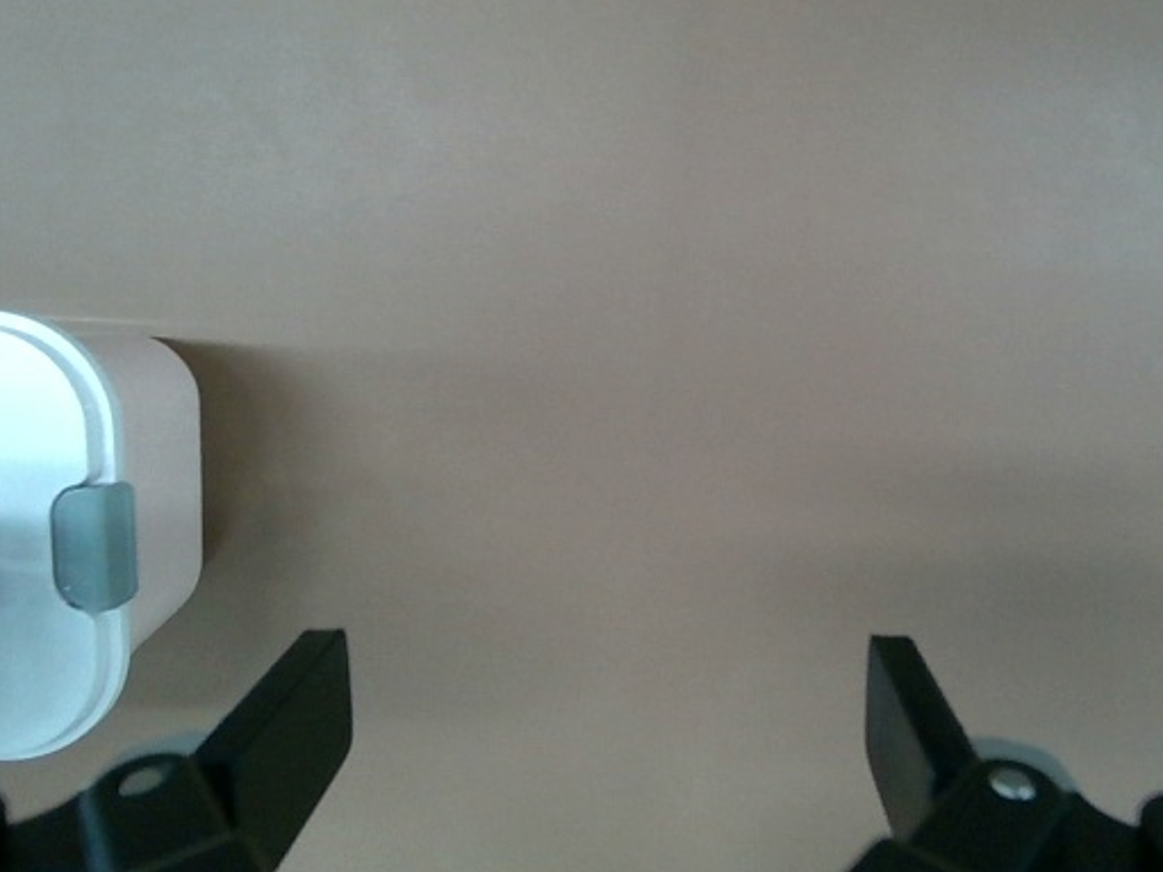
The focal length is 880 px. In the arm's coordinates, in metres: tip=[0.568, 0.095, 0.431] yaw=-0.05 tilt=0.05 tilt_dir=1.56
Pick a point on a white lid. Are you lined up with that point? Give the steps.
White lid: at (37, 506)
Going straight down, the gripper lands at: (656, 384)
Error right in the picture ≈ -0.312 m
Error up in the picture ≈ -0.042 m
Picture right, in the arm's axes = (cos(yaw), sin(yaw)) = (cos(-0.05), sin(-0.05)) = (0.999, -0.050)
Picture up, in the arm's axes = (-sin(yaw), cos(yaw)) = (0.050, 0.999)
Move = error right × picture right + error up × picture up = -0.312 × (0.999, -0.050) + (-0.042) × (0.050, 0.999) = (-0.314, -0.026) m
Goal = tip + move = (0.568, 0.095) + (-0.314, -0.026) = (0.254, 0.069) m
Length of the move = √((-0.314)² + (-0.026)²) = 0.315 m
Lined up (within 0.02 m)? 0.315 ≥ 0.02, so no
